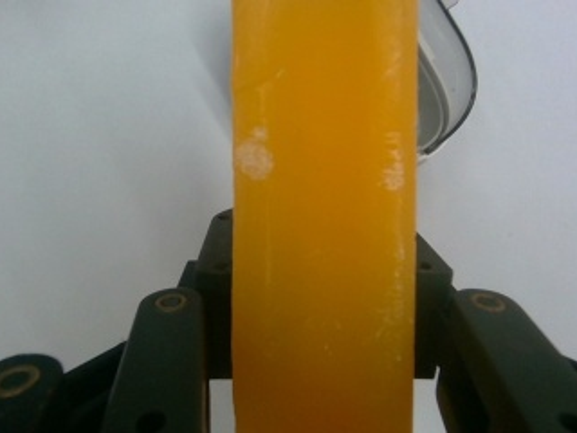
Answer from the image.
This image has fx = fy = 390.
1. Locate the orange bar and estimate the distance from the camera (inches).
x=323, y=163, 2.7 inches
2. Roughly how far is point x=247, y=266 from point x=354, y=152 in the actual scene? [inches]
Straight-line distance, point x=247, y=266 to point x=354, y=152: 1.1 inches.
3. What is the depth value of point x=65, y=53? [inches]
Point x=65, y=53 appears at a camera distance of 8.2 inches.
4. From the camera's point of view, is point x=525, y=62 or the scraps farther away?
The camera can't see the scraps from here.
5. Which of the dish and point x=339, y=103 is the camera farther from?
Measured from the camera, the farther of the dish and point x=339, y=103 is the dish.
